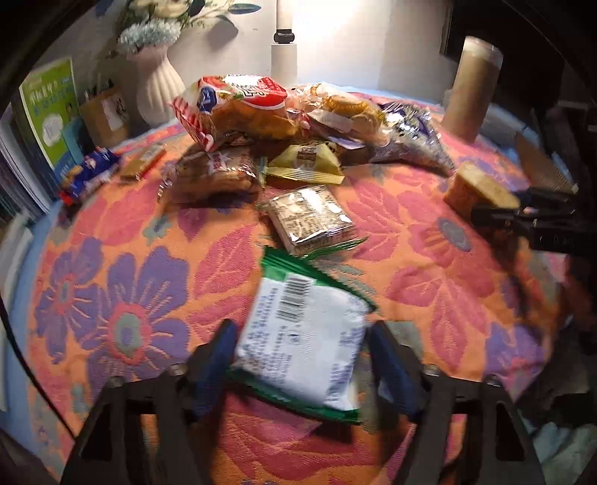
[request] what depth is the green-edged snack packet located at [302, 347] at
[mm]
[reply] Roughly 98mm
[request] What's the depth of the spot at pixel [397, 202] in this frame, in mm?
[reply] Roughly 182mm
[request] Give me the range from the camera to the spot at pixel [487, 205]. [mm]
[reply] Roughly 143mm
